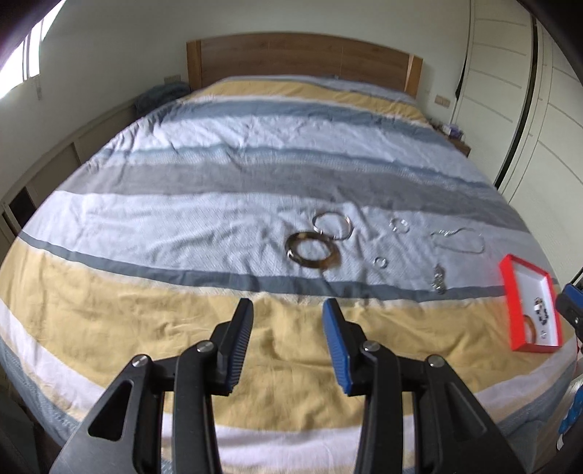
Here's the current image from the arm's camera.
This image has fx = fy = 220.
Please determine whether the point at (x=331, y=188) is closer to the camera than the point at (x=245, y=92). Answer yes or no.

yes

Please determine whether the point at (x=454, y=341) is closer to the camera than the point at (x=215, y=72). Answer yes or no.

yes

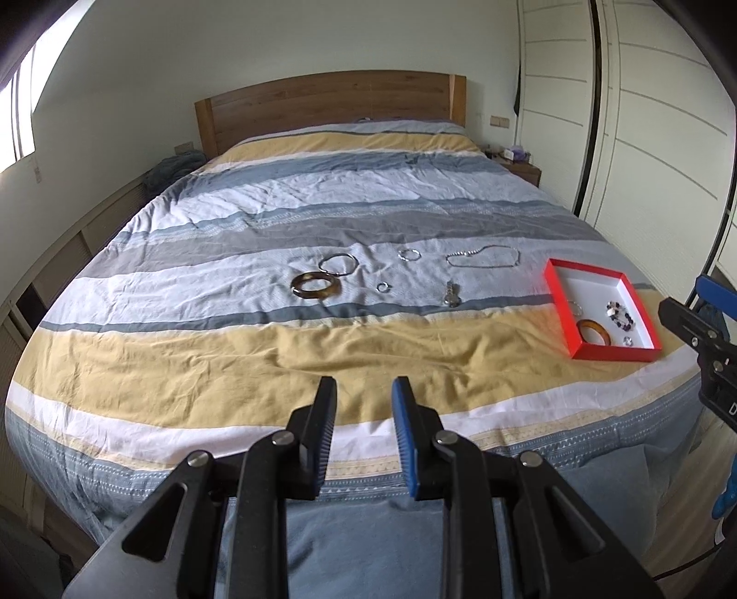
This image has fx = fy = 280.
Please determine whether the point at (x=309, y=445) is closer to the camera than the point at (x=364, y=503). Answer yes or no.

yes

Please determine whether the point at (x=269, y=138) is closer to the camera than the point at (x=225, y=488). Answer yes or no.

no

